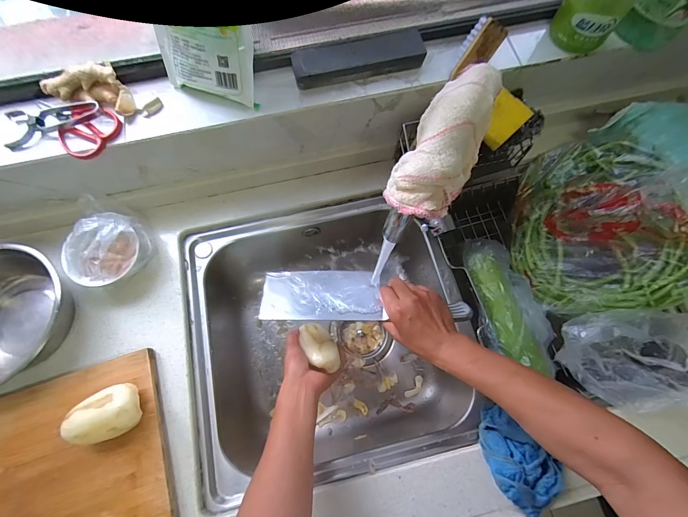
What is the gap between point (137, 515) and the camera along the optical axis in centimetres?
42.6

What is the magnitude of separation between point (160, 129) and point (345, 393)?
582 millimetres

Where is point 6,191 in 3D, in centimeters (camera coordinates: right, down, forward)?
(-51.4, -10.2, 49.2)

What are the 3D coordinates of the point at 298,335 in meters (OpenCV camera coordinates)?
(-0.077, 0.129, 0.543)

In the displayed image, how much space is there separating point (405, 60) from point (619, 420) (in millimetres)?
516

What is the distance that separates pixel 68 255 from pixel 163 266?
12.8 centimetres

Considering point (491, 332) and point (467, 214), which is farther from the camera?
point (467, 214)

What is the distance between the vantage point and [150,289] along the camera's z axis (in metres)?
0.54

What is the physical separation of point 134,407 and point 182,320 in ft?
0.46

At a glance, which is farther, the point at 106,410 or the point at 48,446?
the point at 48,446

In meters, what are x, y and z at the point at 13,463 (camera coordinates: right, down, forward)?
(-0.463, 0.286, 0.452)

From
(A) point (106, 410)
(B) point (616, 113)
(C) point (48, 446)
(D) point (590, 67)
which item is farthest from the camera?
(D) point (590, 67)

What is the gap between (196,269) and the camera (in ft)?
1.89

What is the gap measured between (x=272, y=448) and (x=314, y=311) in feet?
0.57

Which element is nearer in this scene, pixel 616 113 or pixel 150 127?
pixel 150 127

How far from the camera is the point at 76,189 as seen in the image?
1.722 feet

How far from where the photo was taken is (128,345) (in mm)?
518

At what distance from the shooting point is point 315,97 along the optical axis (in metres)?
0.49

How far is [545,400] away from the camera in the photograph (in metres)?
0.34

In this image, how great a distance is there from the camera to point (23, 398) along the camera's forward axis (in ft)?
1.55

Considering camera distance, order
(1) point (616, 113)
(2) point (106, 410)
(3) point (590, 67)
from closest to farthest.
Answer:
(2) point (106, 410) < (1) point (616, 113) < (3) point (590, 67)

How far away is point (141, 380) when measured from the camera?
1.559 ft

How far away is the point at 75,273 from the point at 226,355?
0.947 feet
